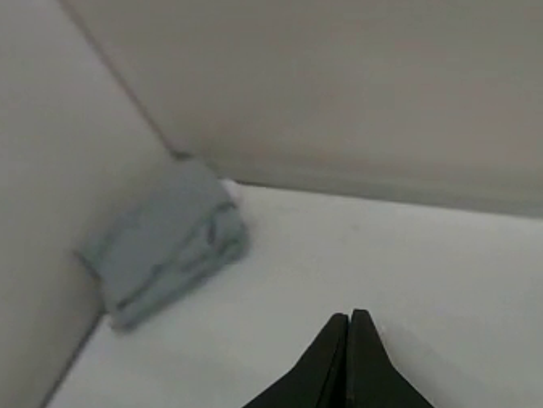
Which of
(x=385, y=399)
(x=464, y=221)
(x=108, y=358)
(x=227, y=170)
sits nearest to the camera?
(x=385, y=399)

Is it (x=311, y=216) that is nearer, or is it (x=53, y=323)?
(x=311, y=216)

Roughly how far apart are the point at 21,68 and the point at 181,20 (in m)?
0.225

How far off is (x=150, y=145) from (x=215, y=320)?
353 millimetres

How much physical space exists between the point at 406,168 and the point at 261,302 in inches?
9.61

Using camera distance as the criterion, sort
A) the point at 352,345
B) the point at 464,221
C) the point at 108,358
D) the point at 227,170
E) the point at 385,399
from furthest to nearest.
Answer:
the point at 227,170 > the point at 108,358 > the point at 464,221 > the point at 352,345 > the point at 385,399

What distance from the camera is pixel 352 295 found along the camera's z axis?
0.732 metres

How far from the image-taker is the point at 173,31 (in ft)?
2.566

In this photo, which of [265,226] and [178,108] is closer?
[265,226]

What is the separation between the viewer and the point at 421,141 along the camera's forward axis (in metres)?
0.725

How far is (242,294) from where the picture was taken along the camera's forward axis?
805 mm

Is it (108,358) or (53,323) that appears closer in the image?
(108,358)

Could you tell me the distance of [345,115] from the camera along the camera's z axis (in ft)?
2.480

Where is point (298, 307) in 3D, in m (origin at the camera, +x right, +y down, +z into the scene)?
(0.033, 0.123, 0.755)

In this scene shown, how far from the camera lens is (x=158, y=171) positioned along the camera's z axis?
1052 millimetres

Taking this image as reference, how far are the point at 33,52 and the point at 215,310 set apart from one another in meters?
0.394

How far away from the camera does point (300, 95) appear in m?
0.766

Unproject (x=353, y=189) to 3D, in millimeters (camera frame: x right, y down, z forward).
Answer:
(110, -19, 844)

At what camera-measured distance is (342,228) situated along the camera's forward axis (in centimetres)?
80.6

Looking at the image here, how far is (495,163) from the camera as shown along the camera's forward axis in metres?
0.695

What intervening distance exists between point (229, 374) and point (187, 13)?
410mm

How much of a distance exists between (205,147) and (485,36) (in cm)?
51.2

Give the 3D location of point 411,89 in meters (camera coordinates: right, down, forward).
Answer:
(0.149, -0.121, 0.666)
